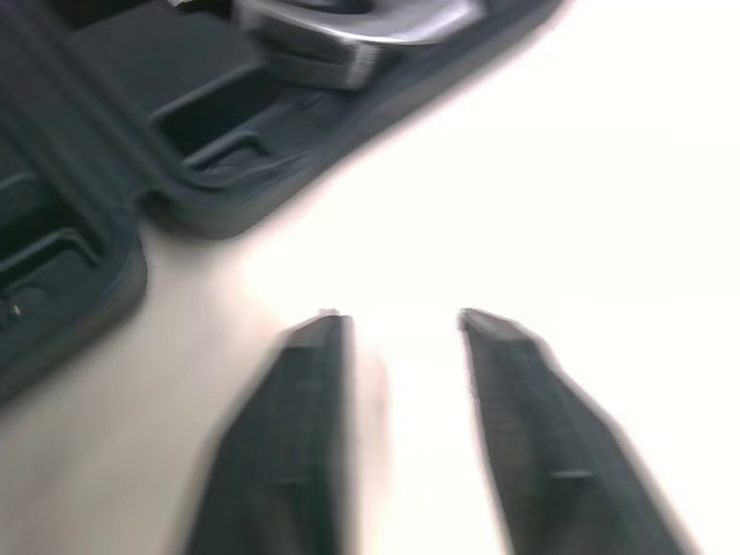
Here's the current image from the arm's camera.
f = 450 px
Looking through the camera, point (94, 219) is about 0.113 metres away.
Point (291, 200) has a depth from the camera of 0.149 metres.
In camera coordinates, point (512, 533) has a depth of 0.071 metres.
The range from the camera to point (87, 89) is 0.124 metres.
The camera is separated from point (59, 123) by 0.120 metres.
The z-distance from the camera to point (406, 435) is 0.124 metres.
